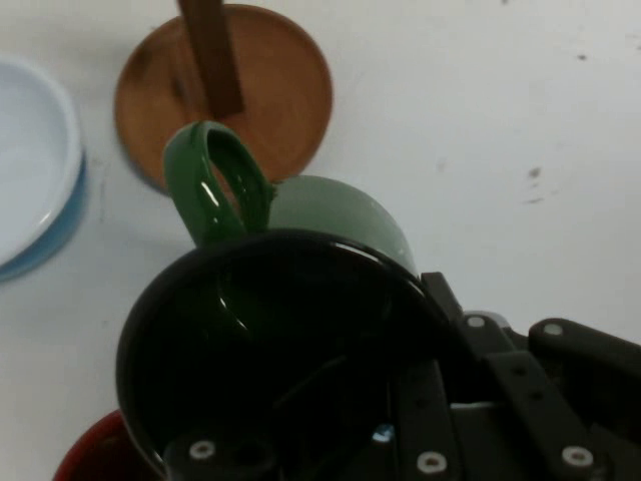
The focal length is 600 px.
> Which is at a greater distance from the camera, pixel 555,398 or pixel 586,187? Return JSON.
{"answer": "pixel 586,187"}
> What's the camera depth reading for pixel 134,418 in inches? Roughly is fine. Return JSON.
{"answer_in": 6}
> Between pixel 45,446 and pixel 623,205, what's the distance in inches? Roughly is fine. Return JSON.
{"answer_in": 15}
> Estimate the distance that separates pixel 586,187 and pixel 555,398. (in inches) Roughly is fine. Return JSON.
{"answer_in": 13}
> Next, the distance between pixel 1,333 and pixel 134,418. (in inches) Roughly is fine. Return JSON.
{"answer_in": 10}
